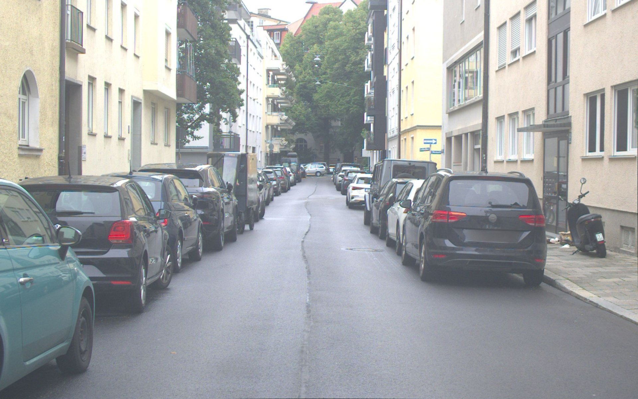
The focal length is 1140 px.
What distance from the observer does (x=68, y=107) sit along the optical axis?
26480 mm

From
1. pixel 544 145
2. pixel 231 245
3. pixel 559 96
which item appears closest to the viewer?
pixel 231 245

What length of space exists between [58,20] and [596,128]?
1199 centimetres

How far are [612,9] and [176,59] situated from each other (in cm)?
2401

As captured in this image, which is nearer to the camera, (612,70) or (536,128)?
(612,70)

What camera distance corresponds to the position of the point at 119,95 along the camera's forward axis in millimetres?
33683

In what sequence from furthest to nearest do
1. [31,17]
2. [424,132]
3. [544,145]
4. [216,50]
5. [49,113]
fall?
1. [424,132]
2. [216,50]
3. [544,145]
4. [49,113]
5. [31,17]

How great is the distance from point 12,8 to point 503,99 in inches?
719

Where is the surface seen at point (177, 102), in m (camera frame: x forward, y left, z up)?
(47.10, 5.74, 3.80)

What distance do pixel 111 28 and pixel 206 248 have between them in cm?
1446

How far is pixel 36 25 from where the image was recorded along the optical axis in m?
23.5

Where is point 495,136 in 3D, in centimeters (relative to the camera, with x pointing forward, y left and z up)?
(3670, -576, 188)

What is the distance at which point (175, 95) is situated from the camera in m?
43.4

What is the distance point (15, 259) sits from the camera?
22.4 ft

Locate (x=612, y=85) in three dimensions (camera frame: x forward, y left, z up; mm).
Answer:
(22177, -5757, 2125)

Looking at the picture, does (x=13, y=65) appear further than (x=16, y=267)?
Yes

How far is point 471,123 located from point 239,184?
17793mm

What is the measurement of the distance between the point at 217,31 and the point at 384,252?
31.5 m

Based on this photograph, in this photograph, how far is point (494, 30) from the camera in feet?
124

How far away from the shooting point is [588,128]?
79.0ft

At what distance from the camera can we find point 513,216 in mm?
15856

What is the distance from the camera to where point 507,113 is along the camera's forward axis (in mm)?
34749

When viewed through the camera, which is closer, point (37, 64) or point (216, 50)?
point (37, 64)
